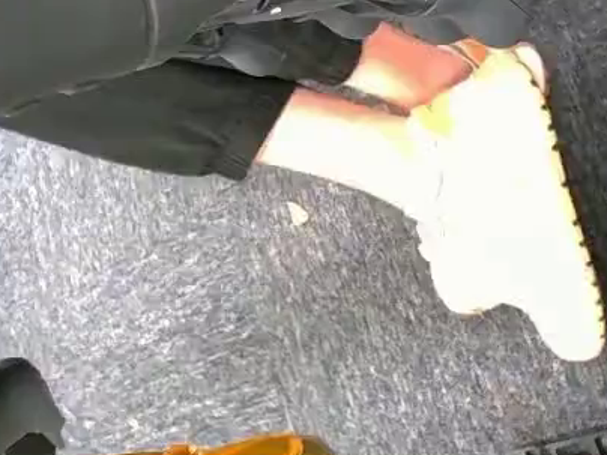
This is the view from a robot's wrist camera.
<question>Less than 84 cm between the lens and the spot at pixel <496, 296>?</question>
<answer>yes</answer>
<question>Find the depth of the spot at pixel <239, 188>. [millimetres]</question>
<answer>roughly 854 mm</answer>
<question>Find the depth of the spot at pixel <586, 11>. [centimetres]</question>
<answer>roughly 56.5 cm</answer>
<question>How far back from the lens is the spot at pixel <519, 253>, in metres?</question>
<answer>roughly 0.487 m</answer>
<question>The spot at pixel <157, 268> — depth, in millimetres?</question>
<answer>roughly 957 mm</answer>
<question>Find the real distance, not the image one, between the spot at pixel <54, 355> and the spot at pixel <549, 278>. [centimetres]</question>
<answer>roughly 89.9 cm</answer>
